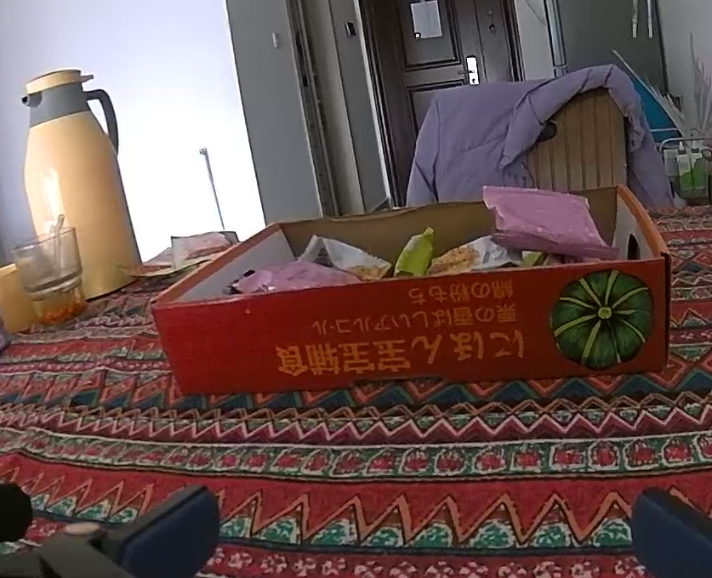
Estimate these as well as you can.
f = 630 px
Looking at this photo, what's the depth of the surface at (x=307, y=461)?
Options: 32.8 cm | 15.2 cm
32.8 cm

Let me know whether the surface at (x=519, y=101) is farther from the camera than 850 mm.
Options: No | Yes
Yes

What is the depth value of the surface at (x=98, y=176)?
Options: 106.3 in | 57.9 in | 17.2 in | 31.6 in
31.6 in

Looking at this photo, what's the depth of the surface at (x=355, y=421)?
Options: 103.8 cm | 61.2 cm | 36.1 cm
36.1 cm

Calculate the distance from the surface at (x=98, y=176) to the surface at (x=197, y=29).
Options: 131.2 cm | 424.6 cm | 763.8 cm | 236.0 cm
236.0 cm

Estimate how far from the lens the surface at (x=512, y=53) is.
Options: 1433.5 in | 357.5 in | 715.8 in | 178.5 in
178.5 in

